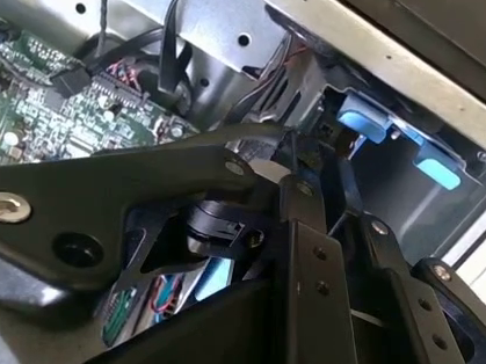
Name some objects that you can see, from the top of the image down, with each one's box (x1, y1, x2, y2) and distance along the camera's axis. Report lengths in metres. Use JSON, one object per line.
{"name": "black cable", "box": [87, 28, 164, 75], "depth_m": 0.261}
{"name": "black cable", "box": [72, 31, 124, 64], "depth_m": 0.279}
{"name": "blue plastic latch", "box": [338, 95, 390, 144], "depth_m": 0.144}
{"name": "blue plastic latch", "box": [414, 143, 462, 190], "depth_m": 0.151}

